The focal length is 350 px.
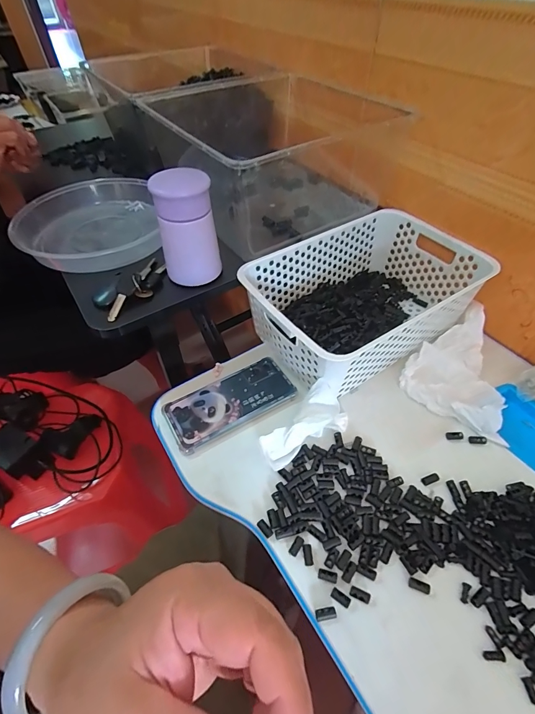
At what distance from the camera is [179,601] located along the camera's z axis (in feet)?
0.47

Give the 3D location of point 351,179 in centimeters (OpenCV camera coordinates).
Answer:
(15.7, -33.2, 66.0)

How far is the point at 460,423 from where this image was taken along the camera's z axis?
44.5cm

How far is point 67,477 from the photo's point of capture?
0.57 m

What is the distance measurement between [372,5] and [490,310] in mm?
482

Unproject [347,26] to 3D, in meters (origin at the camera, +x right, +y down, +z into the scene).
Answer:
(0.130, -0.533, 0.570)

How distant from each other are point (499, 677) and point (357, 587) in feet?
0.41

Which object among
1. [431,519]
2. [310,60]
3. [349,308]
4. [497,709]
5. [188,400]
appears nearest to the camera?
[497,709]

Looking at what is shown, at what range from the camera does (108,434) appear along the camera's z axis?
65.1cm

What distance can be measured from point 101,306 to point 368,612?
0.44 meters

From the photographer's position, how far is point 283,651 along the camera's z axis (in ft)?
0.42

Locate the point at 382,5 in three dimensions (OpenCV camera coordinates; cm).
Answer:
(16.6, -50.6, 50.9)

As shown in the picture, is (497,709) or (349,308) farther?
(349,308)

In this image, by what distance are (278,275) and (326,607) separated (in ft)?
1.33

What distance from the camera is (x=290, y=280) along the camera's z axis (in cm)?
54.7

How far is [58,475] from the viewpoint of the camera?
22.93 inches

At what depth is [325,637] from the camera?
1.016ft

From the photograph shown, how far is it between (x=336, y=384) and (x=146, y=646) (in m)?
0.33

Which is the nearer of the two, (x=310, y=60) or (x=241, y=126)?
(x=310, y=60)

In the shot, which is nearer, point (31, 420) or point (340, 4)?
point (340, 4)

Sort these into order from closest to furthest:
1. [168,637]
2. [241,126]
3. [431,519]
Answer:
1. [168,637]
2. [431,519]
3. [241,126]

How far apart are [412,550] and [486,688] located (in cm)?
10.7

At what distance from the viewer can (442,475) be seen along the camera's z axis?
401 millimetres
